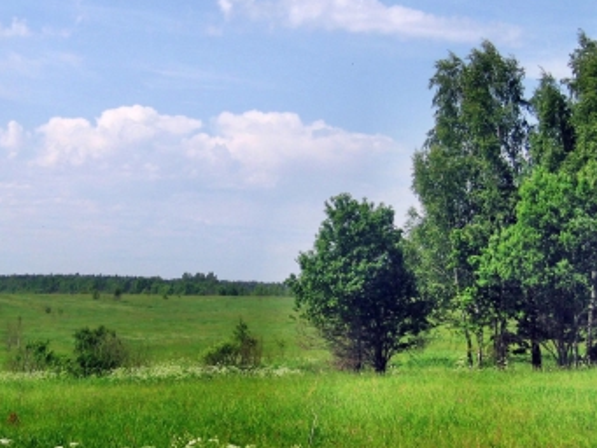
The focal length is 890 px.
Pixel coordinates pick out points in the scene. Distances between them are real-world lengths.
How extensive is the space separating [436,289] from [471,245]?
9.76 ft

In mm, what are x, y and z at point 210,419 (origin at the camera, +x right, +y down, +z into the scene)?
(-1801, 4003, 18228)

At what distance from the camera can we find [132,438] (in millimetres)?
15227

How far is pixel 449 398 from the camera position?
71.4 feet

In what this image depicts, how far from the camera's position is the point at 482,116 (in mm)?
43080

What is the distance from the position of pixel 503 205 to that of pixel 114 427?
29.1m

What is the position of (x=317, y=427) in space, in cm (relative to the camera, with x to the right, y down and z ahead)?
(34, 378, 1662)

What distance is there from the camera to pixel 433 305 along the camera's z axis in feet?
145

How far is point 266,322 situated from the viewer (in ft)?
179

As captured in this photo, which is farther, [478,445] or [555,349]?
[555,349]

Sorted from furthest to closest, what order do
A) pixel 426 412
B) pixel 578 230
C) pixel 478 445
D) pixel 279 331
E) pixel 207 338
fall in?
pixel 207 338
pixel 279 331
pixel 578 230
pixel 426 412
pixel 478 445

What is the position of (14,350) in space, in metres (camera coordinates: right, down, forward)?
(-15.29, 6.86, 47.13)

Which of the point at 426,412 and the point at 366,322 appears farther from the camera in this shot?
the point at 366,322

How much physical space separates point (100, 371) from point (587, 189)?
22677 millimetres

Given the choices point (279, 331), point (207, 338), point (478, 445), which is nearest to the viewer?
point (478, 445)

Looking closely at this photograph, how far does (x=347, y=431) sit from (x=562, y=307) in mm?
27296

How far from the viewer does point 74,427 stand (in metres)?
17.3

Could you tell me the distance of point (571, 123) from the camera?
43188 millimetres

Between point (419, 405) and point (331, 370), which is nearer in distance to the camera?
point (419, 405)

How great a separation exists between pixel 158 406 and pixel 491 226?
24.6 meters

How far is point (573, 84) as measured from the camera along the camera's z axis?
44976 millimetres

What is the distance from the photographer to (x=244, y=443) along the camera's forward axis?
1496 centimetres

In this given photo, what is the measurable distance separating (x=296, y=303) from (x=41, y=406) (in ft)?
75.0
